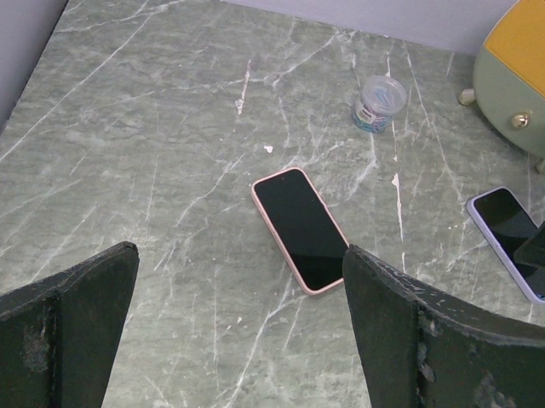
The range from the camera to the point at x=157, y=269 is 15.5 inches.
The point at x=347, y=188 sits 19.1 inches from the camera.
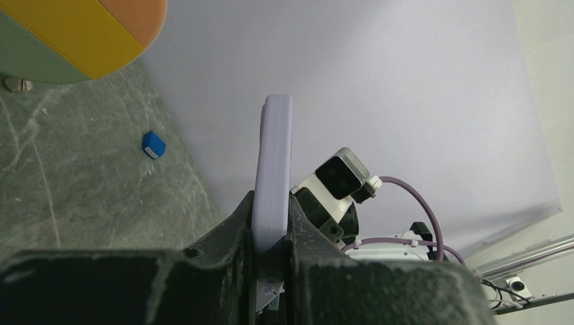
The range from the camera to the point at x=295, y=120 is 30.0 inches.
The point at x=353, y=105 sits 29.3 inches from the camera.
